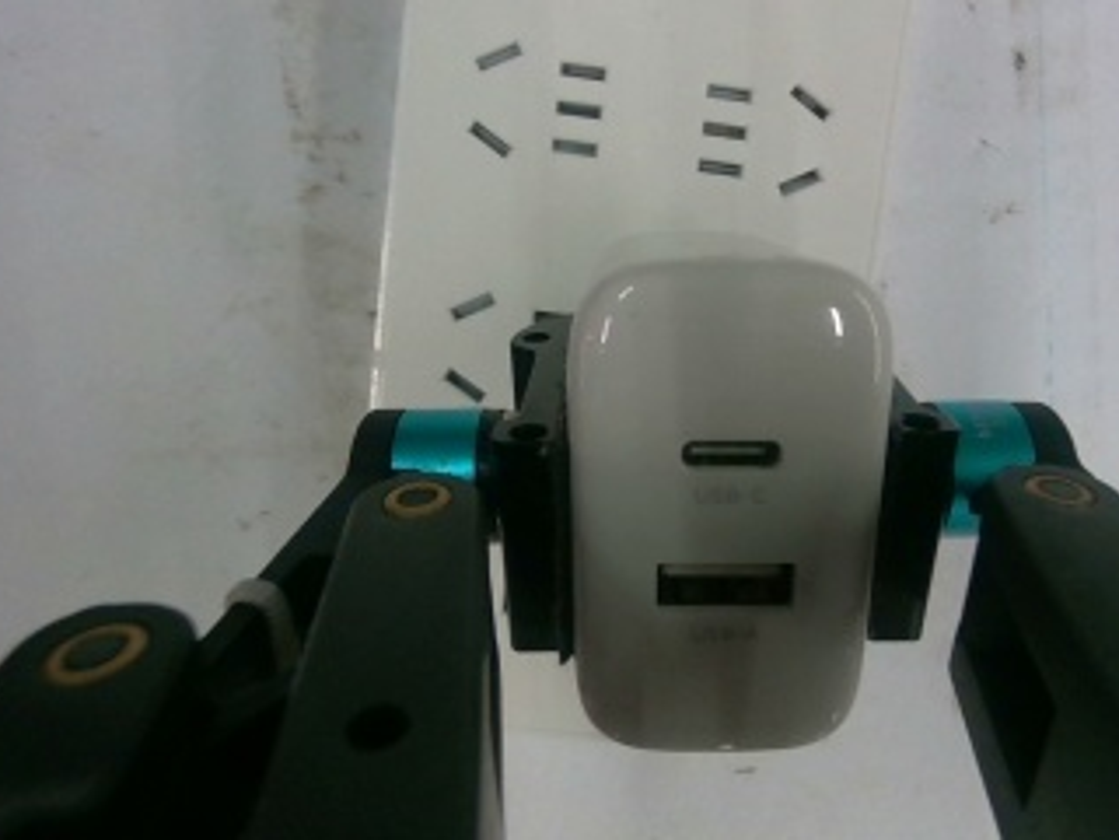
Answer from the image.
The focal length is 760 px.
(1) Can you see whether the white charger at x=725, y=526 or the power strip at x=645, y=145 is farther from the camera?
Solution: The power strip is the farther one.
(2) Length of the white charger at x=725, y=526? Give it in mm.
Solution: It measures roughly 59 millimeters.
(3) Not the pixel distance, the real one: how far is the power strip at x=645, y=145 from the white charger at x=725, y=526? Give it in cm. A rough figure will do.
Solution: Roughly 7 centimeters.
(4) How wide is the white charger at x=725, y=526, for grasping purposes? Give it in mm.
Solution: 35 millimeters, roughly.
